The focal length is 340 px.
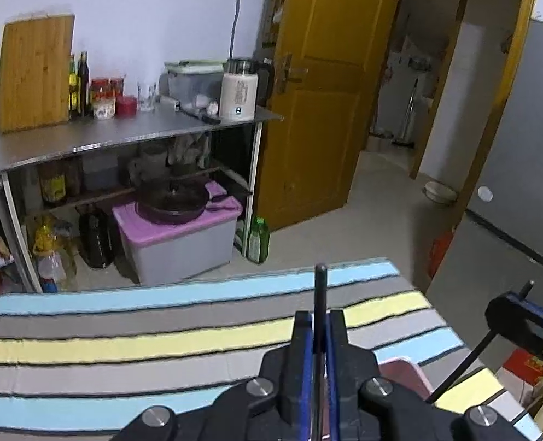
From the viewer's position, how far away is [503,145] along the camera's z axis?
0.919 meters

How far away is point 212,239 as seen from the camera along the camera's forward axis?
4.764ft

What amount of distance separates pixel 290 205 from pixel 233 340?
1.497m

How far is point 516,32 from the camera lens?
1.078 m

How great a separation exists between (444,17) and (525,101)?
2546 millimetres

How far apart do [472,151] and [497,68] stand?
76.6cm

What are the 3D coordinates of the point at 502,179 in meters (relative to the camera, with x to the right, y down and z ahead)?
(0.786, -0.151, 0.953)

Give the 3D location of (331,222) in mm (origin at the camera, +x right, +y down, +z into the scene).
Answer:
(377, 13, 2096)

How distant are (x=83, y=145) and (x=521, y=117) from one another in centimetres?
140.8

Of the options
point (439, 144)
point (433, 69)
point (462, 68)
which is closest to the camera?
point (462, 68)

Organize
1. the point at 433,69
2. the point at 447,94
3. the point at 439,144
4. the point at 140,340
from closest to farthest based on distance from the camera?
the point at 140,340
the point at 447,94
the point at 439,144
the point at 433,69

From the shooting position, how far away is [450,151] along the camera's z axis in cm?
264.1

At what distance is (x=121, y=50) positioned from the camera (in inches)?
47.47

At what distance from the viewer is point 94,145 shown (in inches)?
36.98

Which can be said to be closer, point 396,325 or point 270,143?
point 396,325

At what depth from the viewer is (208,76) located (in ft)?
4.291

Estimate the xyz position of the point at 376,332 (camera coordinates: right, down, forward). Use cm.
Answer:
(15.5, 16.9, 46.8)

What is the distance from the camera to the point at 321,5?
131.3 centimetres

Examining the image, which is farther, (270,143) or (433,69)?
(433,69)

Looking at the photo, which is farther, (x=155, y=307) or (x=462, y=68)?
(x=462, y=68)

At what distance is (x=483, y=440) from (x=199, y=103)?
144.4cm

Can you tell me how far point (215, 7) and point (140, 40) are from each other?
1.298ft

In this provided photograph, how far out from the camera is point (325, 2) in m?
1.319
